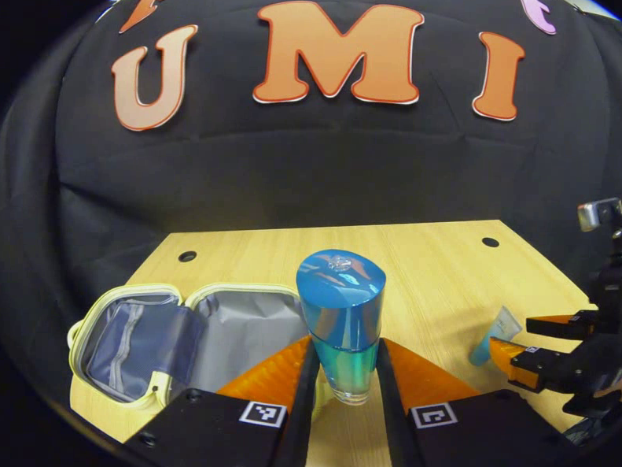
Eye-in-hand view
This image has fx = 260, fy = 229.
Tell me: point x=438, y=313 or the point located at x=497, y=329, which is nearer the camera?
The point located at x=497, y=329
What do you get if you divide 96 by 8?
Dividing 96 by 8 gives 12.
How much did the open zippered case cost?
Can't tell from the photo.
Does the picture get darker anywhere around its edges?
Yes, the corners are dark.
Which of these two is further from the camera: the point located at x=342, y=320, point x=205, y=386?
Point x=205, y=386
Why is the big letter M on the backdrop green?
It isn't green; it's orange.
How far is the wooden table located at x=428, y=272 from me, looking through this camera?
52.3 centimeters
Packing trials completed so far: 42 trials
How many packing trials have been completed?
So far, 42 trials have been completed.
